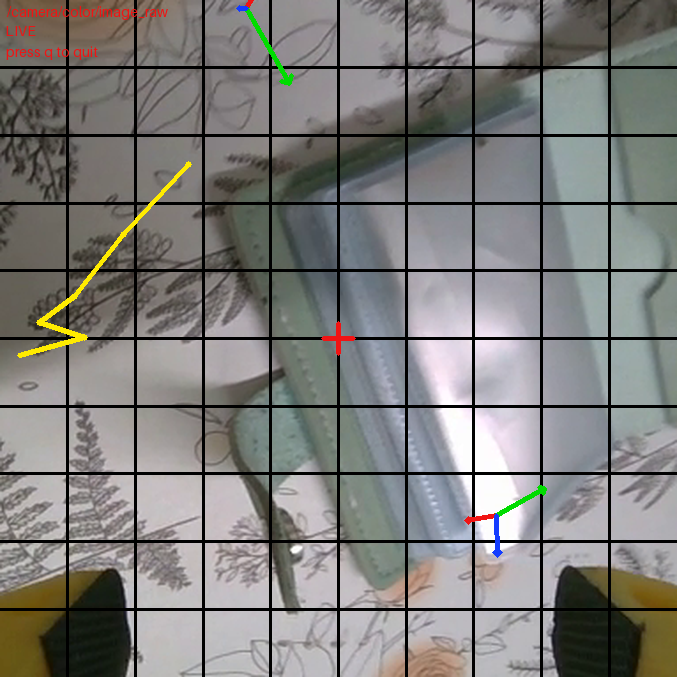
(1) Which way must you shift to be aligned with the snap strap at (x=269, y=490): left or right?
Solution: Left
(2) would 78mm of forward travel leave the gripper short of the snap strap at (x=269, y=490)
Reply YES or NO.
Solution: NO
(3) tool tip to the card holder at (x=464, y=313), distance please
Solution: 76mm
